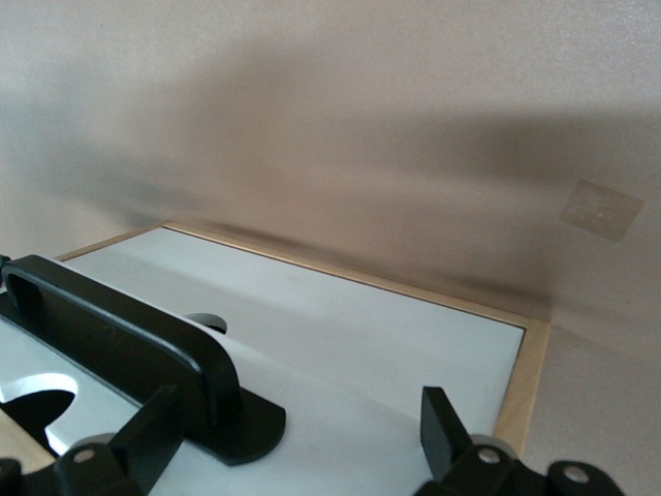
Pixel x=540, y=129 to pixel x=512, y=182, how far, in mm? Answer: 29 millimeters
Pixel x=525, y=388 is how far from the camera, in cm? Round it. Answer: 18 centimeters
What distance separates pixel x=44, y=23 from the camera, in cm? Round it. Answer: 38 centimeters
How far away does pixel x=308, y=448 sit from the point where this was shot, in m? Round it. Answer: 0.14 meters
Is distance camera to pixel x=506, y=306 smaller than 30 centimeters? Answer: yes
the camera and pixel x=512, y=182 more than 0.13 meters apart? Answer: yes
